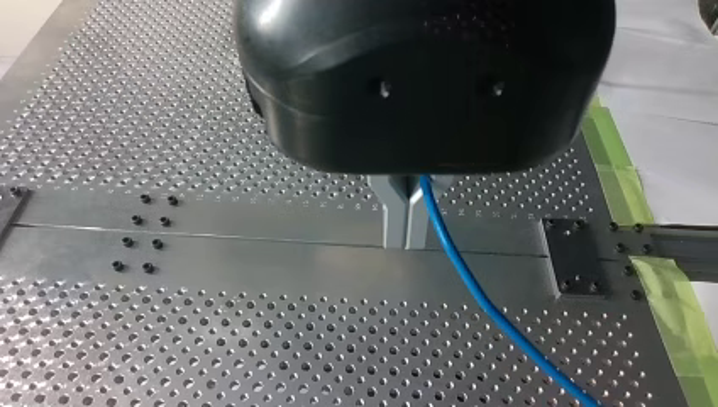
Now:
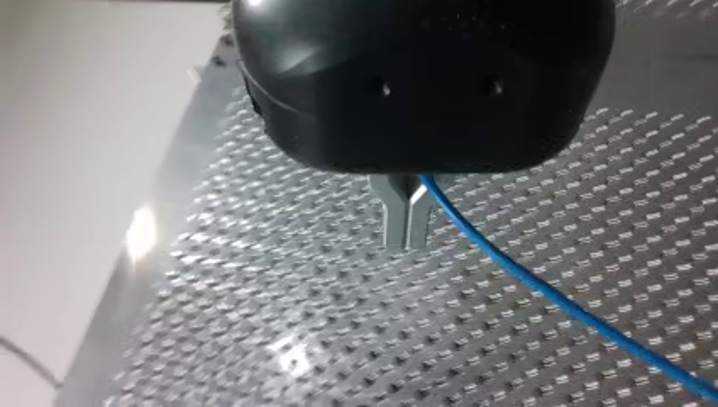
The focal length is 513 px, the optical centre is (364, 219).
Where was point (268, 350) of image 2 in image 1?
out of view
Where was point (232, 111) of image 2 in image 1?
out of view
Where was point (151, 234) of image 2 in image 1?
out of view
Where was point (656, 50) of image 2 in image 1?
[309, 239]
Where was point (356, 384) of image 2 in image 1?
out of view
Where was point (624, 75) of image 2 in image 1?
[281, 263]
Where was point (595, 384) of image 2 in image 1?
out of view
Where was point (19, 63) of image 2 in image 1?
out of view
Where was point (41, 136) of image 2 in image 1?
out of view
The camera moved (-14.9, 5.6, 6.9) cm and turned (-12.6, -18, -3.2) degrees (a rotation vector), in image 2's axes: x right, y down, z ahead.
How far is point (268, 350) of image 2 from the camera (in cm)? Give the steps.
Same point in image 1: out of view, so can't triangulate
Depth ≈ 40.3 cm
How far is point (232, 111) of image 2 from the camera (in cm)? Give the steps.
Same point in image 1: out of view, so can't triangulate
Depth ≈ 52.8 cm
